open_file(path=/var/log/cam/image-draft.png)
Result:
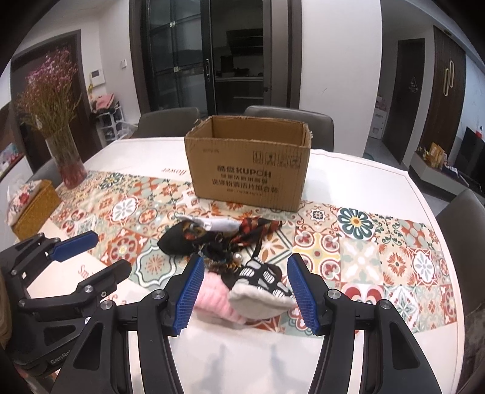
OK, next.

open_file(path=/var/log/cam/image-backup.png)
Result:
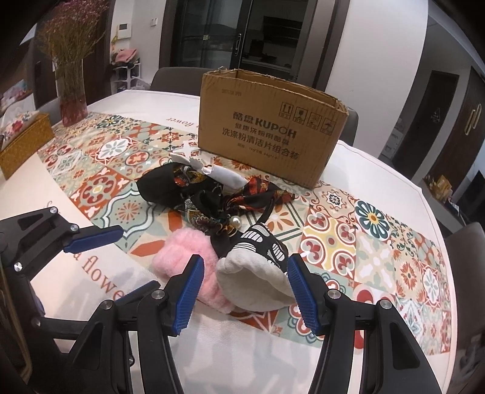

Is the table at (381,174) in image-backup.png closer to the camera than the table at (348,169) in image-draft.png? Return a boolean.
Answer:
true
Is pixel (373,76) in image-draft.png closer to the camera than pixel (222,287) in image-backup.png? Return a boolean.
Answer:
false
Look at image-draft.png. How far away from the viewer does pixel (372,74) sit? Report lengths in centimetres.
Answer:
81.6
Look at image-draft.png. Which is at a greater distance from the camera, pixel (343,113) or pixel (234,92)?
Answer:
pixel (234,92)
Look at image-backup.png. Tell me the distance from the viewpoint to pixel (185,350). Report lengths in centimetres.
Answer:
13.0
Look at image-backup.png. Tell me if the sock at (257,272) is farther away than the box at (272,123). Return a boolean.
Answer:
false
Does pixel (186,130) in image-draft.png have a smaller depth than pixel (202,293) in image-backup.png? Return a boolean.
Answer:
false
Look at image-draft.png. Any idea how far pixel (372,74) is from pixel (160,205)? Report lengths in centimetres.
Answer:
149.6
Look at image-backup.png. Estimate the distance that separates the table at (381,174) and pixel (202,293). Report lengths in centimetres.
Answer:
55.8
